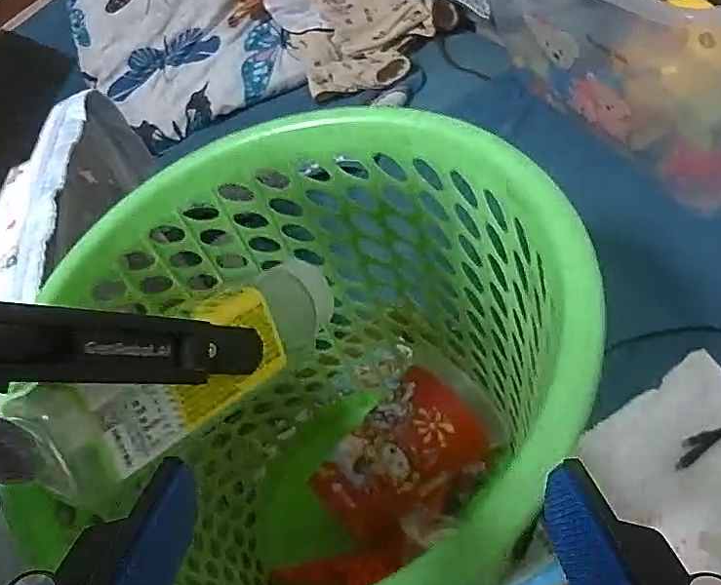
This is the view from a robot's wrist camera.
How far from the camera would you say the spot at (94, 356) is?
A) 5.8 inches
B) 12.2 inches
A

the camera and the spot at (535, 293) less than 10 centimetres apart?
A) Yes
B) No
B

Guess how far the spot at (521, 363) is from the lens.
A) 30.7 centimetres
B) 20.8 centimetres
A

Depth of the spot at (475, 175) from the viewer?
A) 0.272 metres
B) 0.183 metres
A

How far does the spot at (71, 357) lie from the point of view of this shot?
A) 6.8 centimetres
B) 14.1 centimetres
B

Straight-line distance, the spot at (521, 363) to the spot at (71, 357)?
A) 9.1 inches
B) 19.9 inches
A

